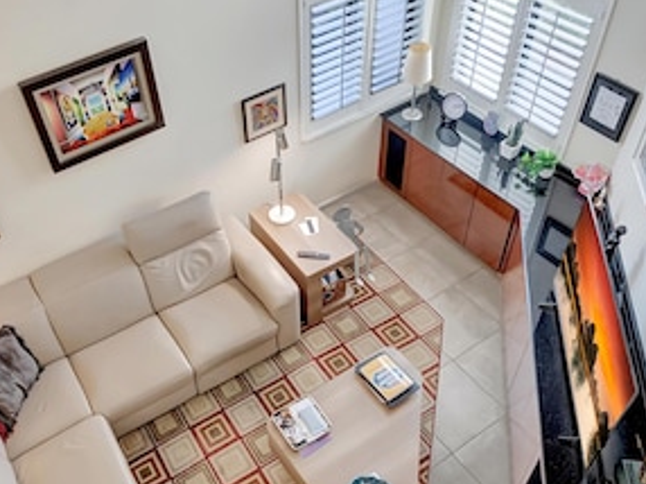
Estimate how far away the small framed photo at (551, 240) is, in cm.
436.7
